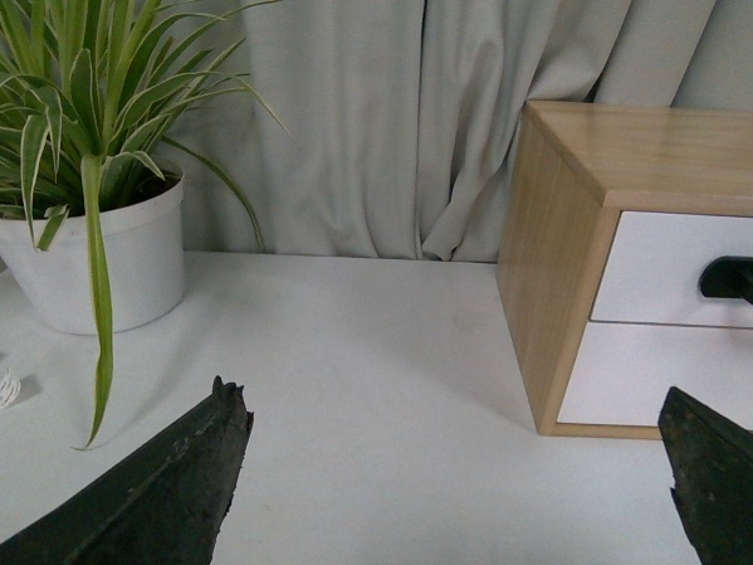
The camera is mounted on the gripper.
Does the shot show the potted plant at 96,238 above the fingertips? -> Yes
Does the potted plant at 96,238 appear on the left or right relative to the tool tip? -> Left
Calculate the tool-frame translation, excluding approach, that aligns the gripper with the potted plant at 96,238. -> 0.231 m to the left, 0.069 m down
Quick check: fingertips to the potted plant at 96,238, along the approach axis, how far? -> 0.259 m
